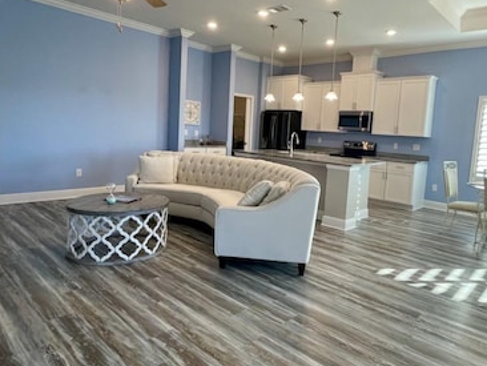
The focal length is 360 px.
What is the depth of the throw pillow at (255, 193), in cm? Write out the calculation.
Opposite edges: (269, 180), (244, 206)
Physical size ≈ 37.7 cm
Apparent size = √((269 − 244)² + (206 − 180)²) = 36 px
Distance from the camera = focal length × physical size ÷ apparent size = 360 × 37.7 ÷ 36 = 377.0 cm
